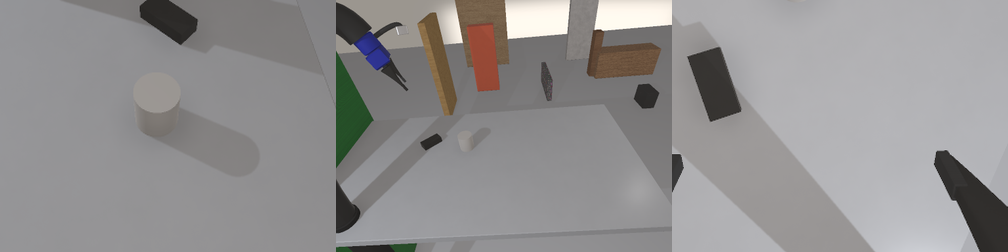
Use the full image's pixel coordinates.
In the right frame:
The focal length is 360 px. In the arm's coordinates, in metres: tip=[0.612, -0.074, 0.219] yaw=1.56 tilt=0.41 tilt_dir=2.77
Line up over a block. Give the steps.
Block: at (715, 84)
Spot straight below the gripper: (770, 90)
Error right in the picture ≈ -0.065 m
Error up in the picture ≈ 0.010 m
Picture right, in the arm's axes = (cos(yaw), sin(yaw)) = (cos(1.56), sin(1.56)) = (0.011, 1.000)
Picture up, in the arm's axes = (-sin(yaw), cos(yaw)) = (-1.000, 0.011)
Move = error right · picture right + error up · picture up = -0.065 · (0.011, 1.000) + 0.010 · (-1.000, 0.011) = (-0.011, -0.065) m
Goal = tip + move = (0.612, -0.074) + (-0.011, -0.065) = (0.601, -0.139) m
Distance to move = √((-0.011)² + (-0.065)²) = 0.066 m
Lined up before the move (within 0.02 m)? 0.066 ≥ 0.02, so no
